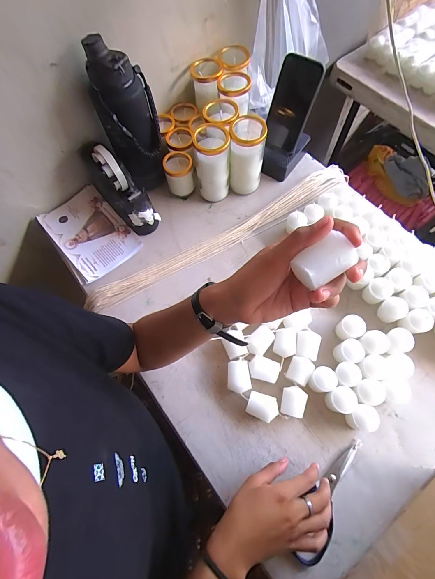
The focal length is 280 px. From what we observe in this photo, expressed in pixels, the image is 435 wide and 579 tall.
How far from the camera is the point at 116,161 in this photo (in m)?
0.54

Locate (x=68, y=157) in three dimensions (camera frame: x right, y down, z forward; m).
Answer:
(-0.311, -0.278, 0.596)

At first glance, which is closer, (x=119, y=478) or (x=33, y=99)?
(x=119, y=478)

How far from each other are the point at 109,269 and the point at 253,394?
0.37 meters

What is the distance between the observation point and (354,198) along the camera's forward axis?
581 mm

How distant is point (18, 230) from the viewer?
2.100 ft

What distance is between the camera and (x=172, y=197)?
653mm

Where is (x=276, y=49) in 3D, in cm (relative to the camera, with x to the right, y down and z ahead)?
(13.8, -56.6, 66.9)

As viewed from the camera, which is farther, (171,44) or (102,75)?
(171,44)

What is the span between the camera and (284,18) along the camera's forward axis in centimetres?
62.2

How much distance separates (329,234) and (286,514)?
336 mm

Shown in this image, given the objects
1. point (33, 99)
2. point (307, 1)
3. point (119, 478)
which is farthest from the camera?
point (307, 1)

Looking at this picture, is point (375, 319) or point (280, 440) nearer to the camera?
point (280, 440)

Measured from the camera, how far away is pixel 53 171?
59.5cm

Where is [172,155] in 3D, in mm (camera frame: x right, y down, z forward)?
(-97, -286, 608)

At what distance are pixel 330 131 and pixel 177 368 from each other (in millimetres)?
1018

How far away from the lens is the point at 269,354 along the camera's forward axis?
19.63 inches

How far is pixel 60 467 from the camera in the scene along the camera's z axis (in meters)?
0.22

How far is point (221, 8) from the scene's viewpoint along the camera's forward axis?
2.010ft

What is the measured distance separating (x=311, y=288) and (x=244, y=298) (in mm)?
65

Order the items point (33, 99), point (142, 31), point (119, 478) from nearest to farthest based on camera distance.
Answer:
point (119, 478) < point (33, 99) < point (142, 31)

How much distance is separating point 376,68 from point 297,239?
0.94 meters

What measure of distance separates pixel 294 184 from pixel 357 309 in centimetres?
31.4
